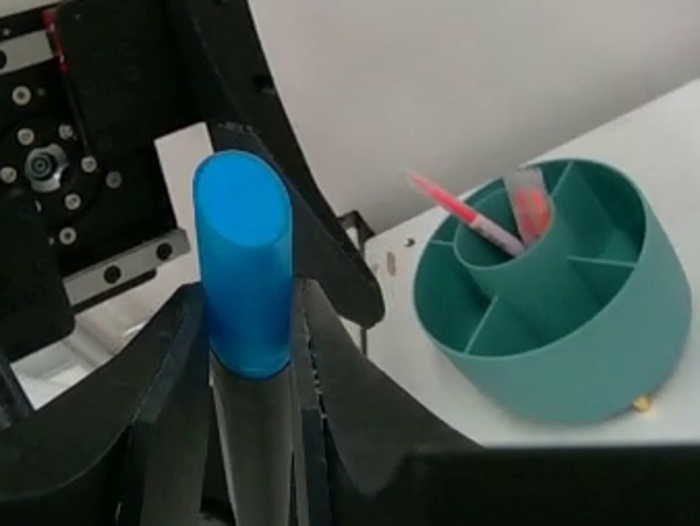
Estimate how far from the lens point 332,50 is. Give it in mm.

Around 665 millimeters.

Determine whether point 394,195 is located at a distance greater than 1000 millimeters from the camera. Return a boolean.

False

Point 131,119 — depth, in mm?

Around 250 millimeters.

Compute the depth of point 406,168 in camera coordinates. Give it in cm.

Around 74.3 centimeters.

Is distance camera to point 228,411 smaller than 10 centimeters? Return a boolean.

False

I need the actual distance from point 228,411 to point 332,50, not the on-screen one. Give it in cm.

Around 54.9 centimeters.

